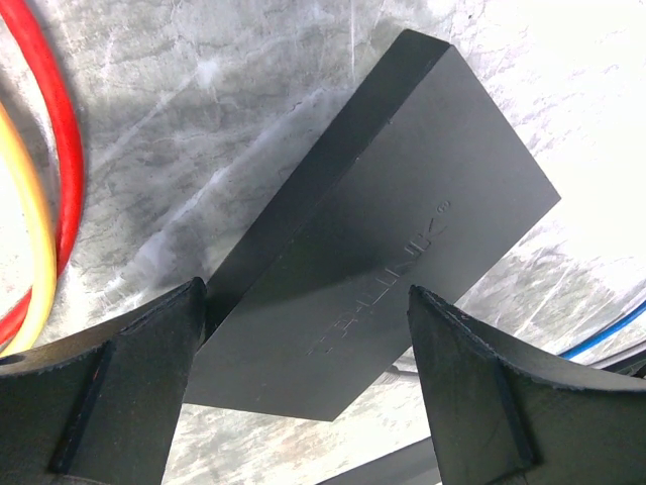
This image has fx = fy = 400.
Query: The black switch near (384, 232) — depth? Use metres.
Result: about 0.141 m
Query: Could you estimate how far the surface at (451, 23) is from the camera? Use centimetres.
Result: about 13.2 cm
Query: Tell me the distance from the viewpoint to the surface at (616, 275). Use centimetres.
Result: about 29.5 cm
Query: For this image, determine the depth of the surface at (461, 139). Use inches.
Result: about 5.1 in
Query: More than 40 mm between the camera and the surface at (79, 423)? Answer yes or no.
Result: yes
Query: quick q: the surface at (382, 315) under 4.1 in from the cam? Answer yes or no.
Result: no
